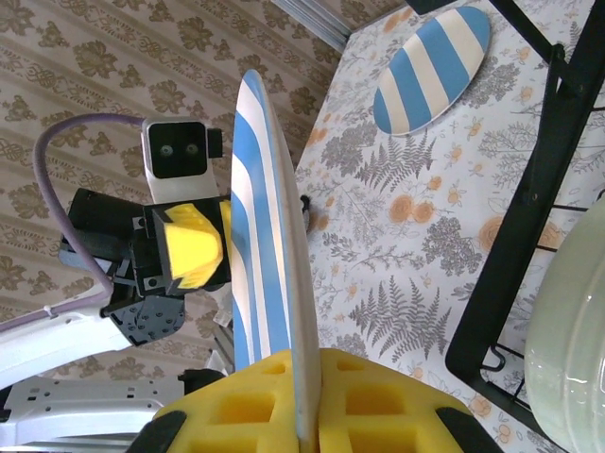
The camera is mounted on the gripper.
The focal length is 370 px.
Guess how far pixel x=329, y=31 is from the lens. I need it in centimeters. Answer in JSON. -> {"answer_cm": 86.2}
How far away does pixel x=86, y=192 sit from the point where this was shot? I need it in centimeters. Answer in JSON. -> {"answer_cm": 31.7}
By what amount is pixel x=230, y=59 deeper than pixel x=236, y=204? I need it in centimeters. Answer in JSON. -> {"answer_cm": 57.5}
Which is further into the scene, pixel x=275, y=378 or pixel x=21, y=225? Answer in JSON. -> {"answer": "pixel x=21, y=225"}
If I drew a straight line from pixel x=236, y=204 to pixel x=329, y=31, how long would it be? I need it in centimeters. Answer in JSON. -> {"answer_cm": 79.6}
